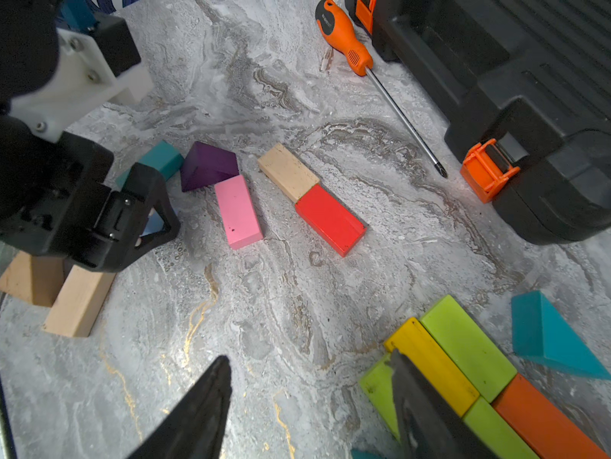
Question: If we only count the gripper's forward direction, how far is the teal block at pixel (547, 341) from the fingertips, in cm?
Answer: roughly 5.5 cm

Question: If we only count the gripper's forward direction, how far is the pink block at pixel (244, 233) from the fingertips, in cm?
Answer: roughly 12.9 cm

Question: If we only count the gripper's forward direction, how far is the screwdriver at pixel (333, 20) from the fingertips, in cm?
Answer: roughly 30.6 cm

